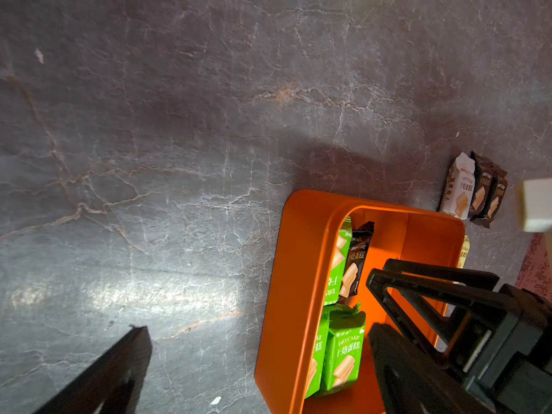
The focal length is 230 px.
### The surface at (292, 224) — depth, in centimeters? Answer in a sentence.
Seen from the camera, the surface at (292, 224) lies at a depth of 18.5 centimeters.

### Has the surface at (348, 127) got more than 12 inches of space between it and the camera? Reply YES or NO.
NO.

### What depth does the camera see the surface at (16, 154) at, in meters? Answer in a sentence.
Measured from the camera, the surface at (16, 154) is 0.107 meters away.

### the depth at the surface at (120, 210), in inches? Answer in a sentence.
Seen from the camera, the surface at (120, 210) lies at a depth of 5.3 inches.

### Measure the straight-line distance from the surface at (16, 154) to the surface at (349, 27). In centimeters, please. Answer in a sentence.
The actual distance between the surface at (16, 154) and the surface at (349, 27) is close to 24.4 centimeters.

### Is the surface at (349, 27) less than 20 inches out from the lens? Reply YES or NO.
YES.

